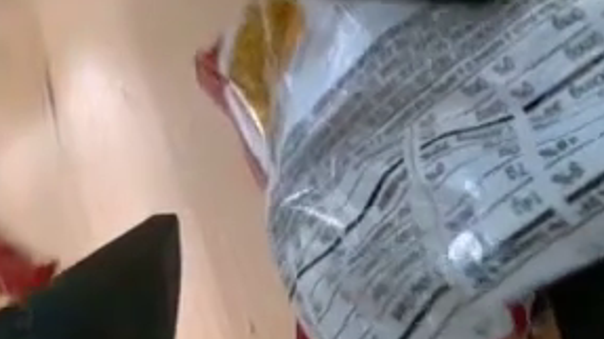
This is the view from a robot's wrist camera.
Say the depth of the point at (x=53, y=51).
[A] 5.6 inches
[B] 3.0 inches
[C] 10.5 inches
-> C
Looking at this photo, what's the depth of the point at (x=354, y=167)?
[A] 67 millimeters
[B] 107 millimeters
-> B
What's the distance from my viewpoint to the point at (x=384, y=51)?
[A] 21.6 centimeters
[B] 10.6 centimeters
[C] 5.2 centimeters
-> B
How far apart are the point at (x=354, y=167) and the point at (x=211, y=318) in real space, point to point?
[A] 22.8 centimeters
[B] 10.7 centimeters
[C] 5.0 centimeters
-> B
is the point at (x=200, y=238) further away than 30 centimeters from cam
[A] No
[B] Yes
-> A
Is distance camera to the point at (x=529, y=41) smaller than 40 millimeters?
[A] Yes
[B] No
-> B
